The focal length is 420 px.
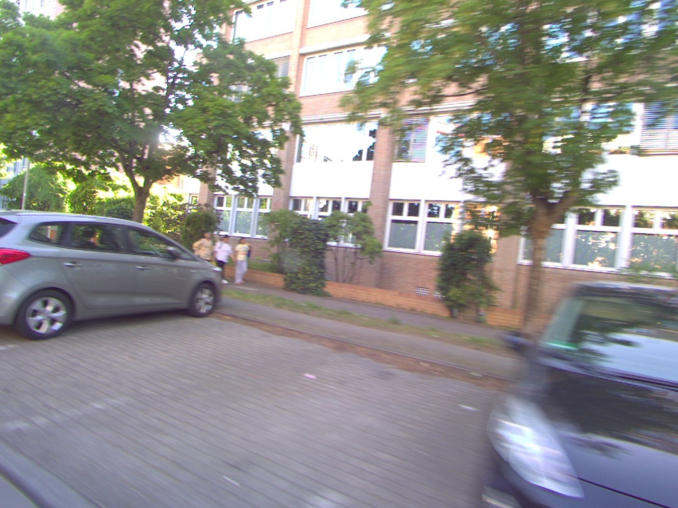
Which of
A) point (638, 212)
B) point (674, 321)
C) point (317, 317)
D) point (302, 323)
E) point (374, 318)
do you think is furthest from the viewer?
point (638, 212)

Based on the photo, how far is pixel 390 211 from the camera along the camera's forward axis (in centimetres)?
1839

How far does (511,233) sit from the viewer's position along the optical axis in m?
7.73

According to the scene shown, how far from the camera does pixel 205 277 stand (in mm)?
7679

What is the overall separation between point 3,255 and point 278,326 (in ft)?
12.7

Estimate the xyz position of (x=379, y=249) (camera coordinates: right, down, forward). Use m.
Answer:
(1.52, -0.16, 15.62)

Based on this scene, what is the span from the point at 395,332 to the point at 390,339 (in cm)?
90

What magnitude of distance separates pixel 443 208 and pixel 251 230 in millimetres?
10306

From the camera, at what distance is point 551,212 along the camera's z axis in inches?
289

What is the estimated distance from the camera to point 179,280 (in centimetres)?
708

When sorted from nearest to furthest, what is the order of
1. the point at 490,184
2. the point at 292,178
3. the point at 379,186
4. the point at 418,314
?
1. the point at 490,184
2. the point at 418,314
3. the point at 379,186
4. the point at 292,178

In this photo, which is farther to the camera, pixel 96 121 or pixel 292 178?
pixel 292 178

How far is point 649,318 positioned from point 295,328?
17.6ft

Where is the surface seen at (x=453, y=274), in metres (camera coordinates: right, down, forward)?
(3.04, 0.53, 11.09)

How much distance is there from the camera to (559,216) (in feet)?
24.4

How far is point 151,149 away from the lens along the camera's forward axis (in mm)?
13814

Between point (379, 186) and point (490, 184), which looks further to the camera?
point (379, 186)

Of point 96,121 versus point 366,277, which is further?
point 366,277

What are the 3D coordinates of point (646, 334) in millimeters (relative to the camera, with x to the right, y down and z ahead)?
(2930, 739, 3960)

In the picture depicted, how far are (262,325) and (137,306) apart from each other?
2.03 m

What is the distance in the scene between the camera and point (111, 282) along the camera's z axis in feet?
19.7

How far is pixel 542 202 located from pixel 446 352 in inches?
126

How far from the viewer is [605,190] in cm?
801
